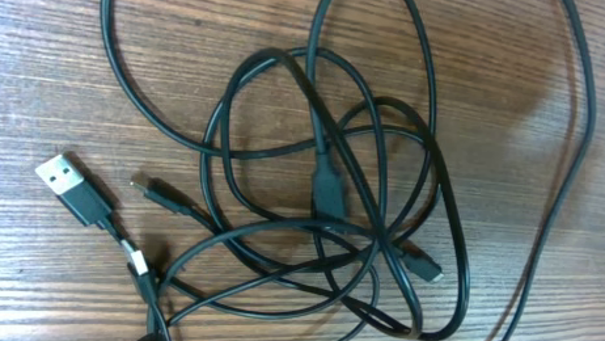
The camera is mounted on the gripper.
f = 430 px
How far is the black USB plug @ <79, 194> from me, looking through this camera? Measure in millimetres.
approx. 171 millimetres

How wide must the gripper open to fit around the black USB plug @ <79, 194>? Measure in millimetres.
approx. 14 millimetres

